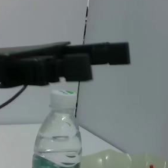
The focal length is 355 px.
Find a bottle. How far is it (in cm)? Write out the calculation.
Location: (54, 167)
Endpoints: (33, 157), (80, 161)
Size in the image = sqrt((80 - 33)**2 + (161 - 157)**2) = 47 px
Real size ~ 5.7 cm
Depth = focal length * real size / size in the image = 355 * 5.7 / 47 = 43.1 cm
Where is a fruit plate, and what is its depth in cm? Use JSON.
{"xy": [108, 161], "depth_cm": 59.2}
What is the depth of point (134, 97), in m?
0.760
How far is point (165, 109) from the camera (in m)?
0.678
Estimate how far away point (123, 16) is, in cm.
79.6
